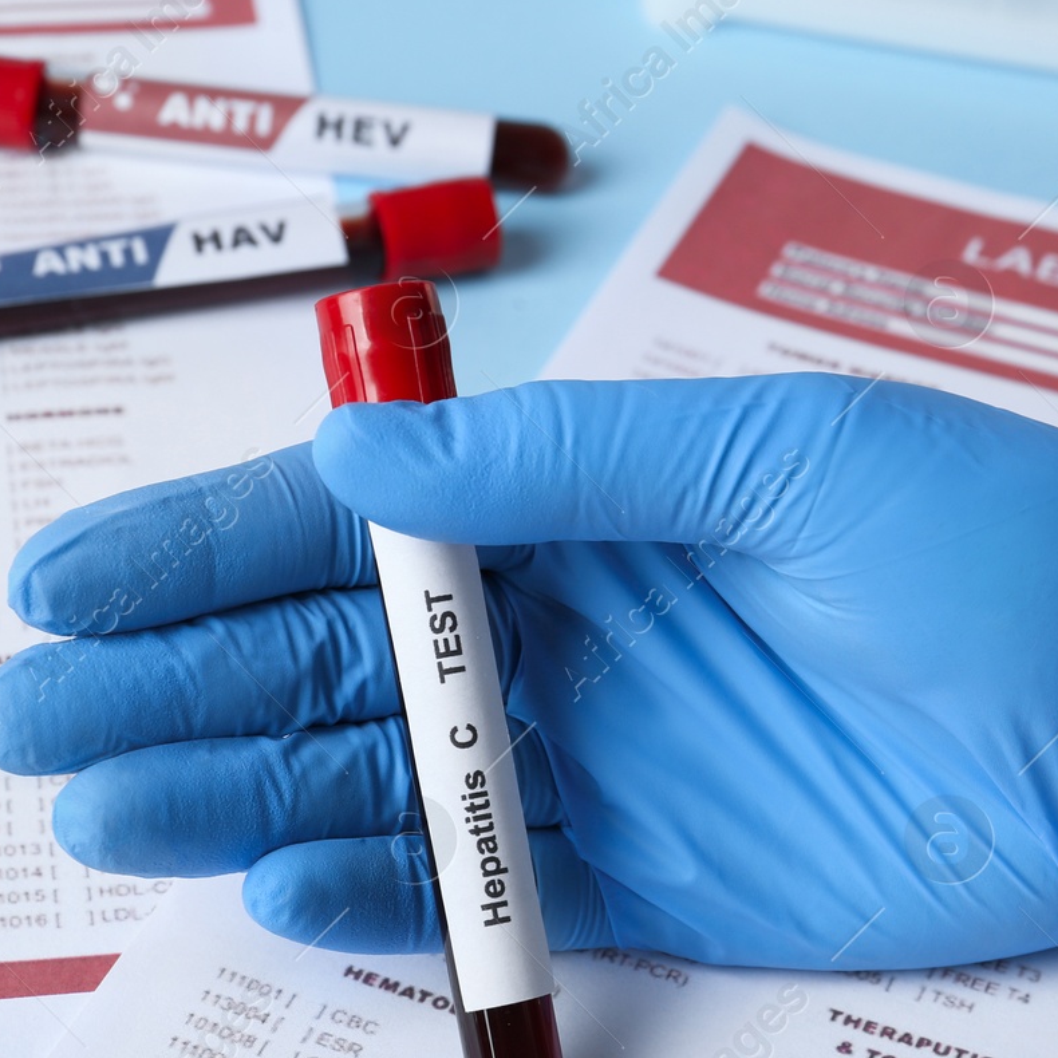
If I'm looking through this camera, how far away is the blue nitrile glove? Reply in plain English. The distance between the lens and the blue nitrile glove is 34.2 centimetres.
Estimate the camera's range to the red tube cap at (x=385, y=343). Reply in plain English. From the viewpoint of this photo, the red tube cap at (x=385, y=343) is 31.3 centimetres away.
Find the true width of the red tube cap at (x=385, y=343). Reply in plain English. The width across the red tube cap at (x=385, y=343) works out to 1.7 centimetres.
If I drew a straight line from the red tube cap at (x=385, y=343) to the blue nitrile glove at (x=805, y=675), how long would it be? Reply in plain English. The distance separating the red tube cap at (x=385, y=343) and the blue nitrile glove at (x=805, y=675) is roughly 7.5 centimetres.
